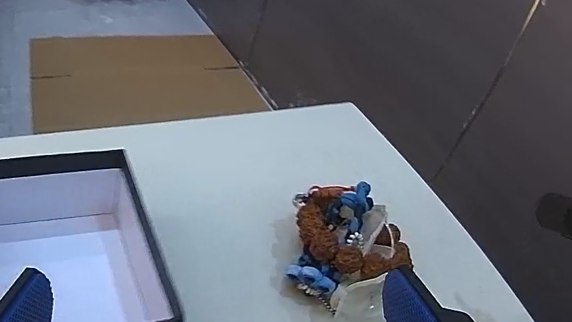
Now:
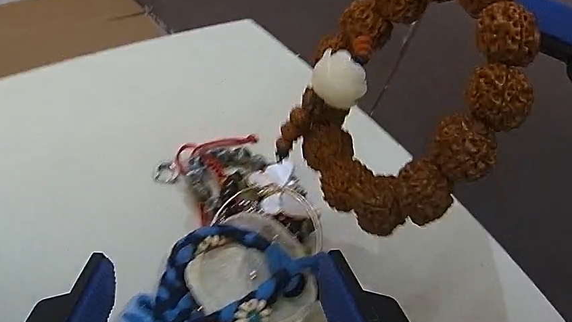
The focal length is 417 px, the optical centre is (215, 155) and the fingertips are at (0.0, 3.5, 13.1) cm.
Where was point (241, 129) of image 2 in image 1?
[346, 181]
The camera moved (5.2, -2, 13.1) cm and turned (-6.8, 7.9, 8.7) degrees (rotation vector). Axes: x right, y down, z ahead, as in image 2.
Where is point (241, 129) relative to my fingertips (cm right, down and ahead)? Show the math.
Match in image 1: (346, 181)
Lens distortion: too large to triangulate
Depth: about 24.9 cm
Right of the camera = (x - centre x) * depth / focal length = (241 - 215) * 24.9 / 417 = 1.6 cm
Down from the camera = (y - centre y) * depth / focal length = (129 - 155) * 24.9 / 417 = -1.6 cm
Offset = (right, down, depth) - fingertips = (1.6, -1.6, 24.9) - (0.0, 3.5, 13.1) = (1.6, -5.1, 11.8) cm
Between the fingers? no
